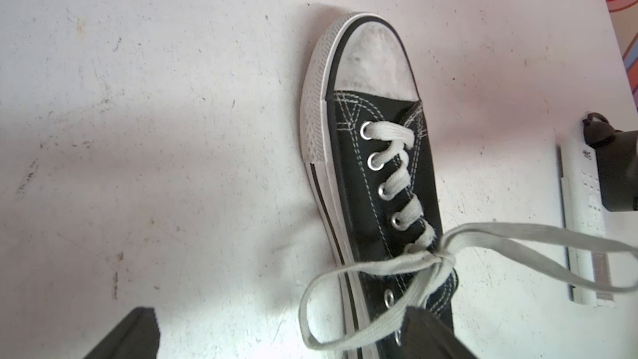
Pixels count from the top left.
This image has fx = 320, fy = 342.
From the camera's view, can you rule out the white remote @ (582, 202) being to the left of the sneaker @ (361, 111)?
yes

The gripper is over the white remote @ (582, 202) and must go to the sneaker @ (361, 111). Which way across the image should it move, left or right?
left

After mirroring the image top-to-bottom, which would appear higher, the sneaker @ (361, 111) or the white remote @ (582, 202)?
the white remote

